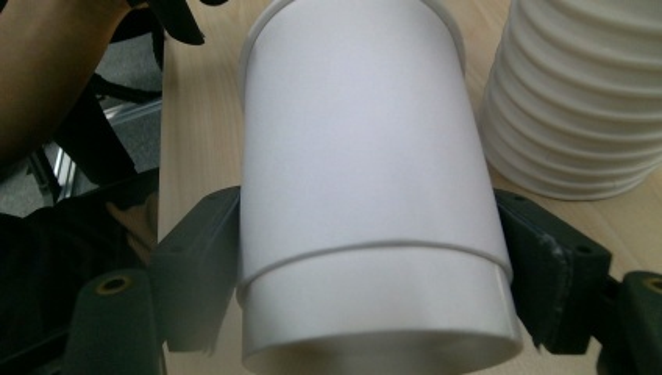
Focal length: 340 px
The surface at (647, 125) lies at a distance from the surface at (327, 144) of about 13.7 centimeters.
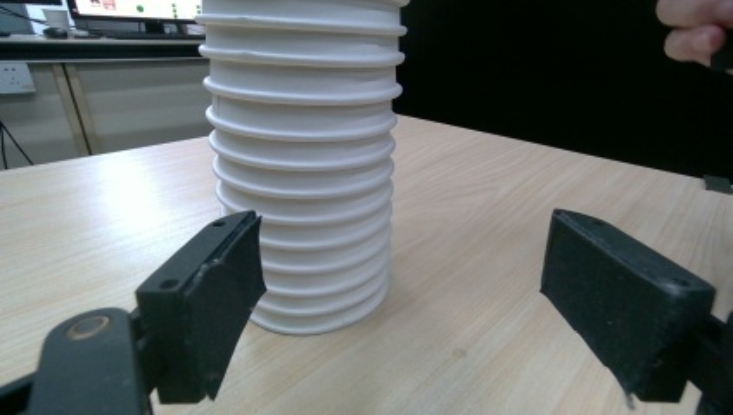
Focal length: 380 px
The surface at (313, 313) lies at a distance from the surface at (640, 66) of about 65.9 centimeters.
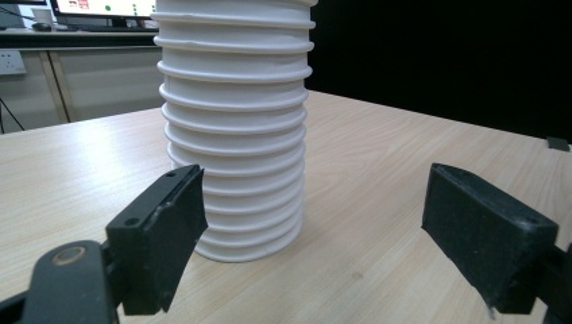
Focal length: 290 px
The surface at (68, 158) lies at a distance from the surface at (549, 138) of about 60.0 centimeters.
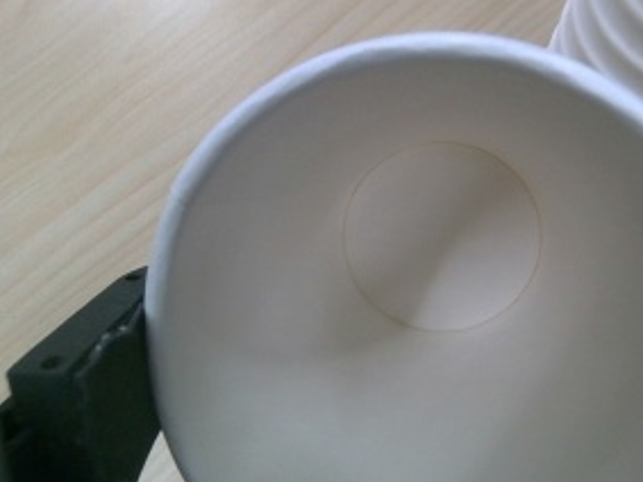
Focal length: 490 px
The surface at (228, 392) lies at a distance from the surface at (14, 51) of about 24.0 centimeters.
